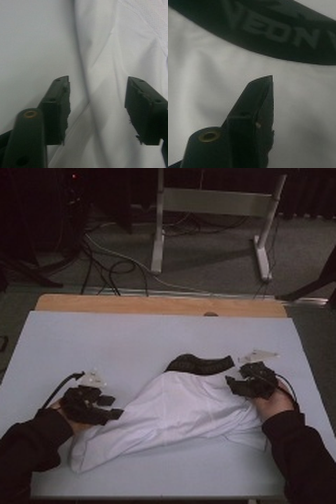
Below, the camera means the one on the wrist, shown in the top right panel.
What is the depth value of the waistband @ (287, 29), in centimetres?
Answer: About 15 centimetres
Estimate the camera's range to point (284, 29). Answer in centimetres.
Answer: About 15 centimetres
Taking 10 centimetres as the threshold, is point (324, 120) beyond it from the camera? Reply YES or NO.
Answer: YES
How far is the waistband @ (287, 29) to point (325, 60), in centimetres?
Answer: About 3 centimetres
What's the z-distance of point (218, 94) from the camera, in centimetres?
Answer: About 14 centimetres
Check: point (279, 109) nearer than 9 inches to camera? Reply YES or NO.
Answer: YES
